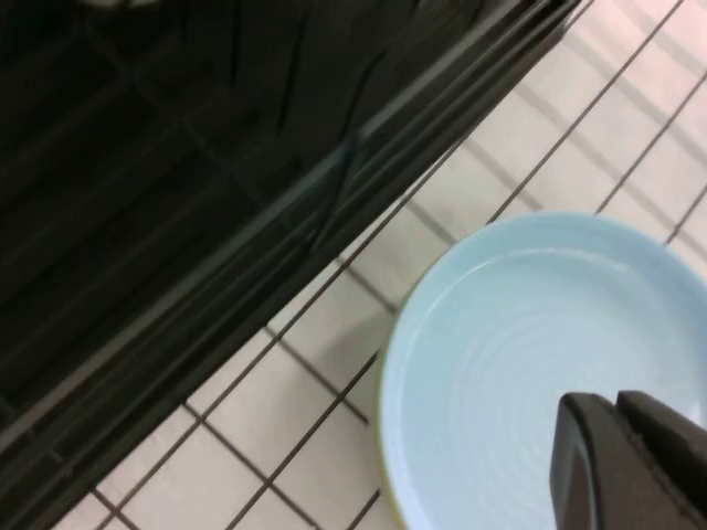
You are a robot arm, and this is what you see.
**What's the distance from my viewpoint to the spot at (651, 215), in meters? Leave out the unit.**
0.404

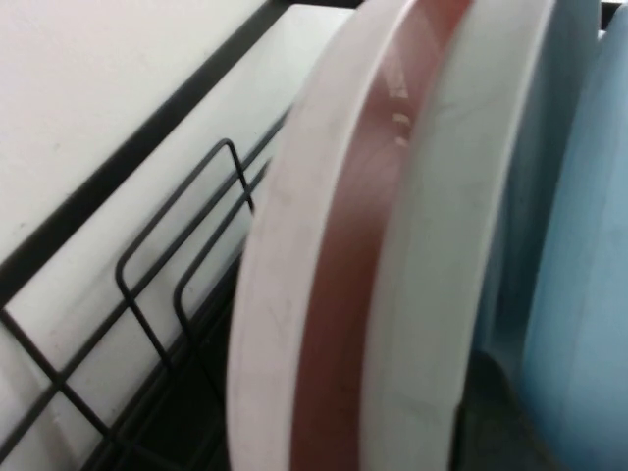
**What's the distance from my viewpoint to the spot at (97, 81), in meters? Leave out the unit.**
0.220

